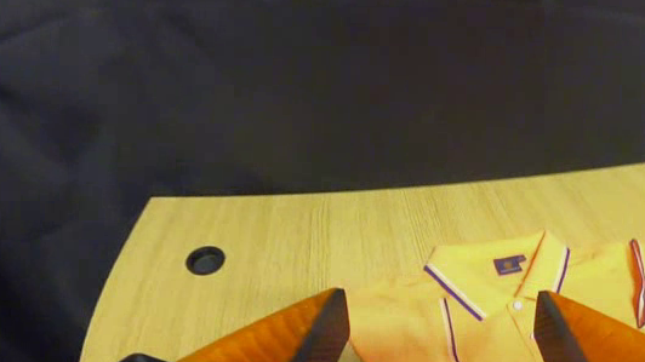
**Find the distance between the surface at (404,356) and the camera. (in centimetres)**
35.5cm

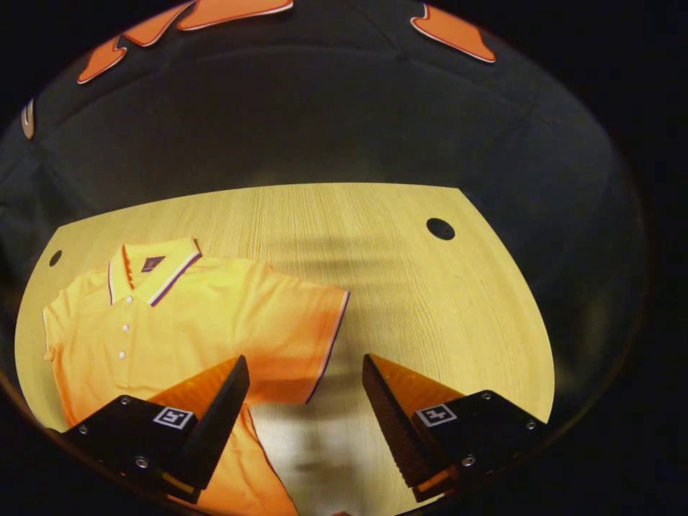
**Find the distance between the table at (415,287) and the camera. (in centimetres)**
28.3cm

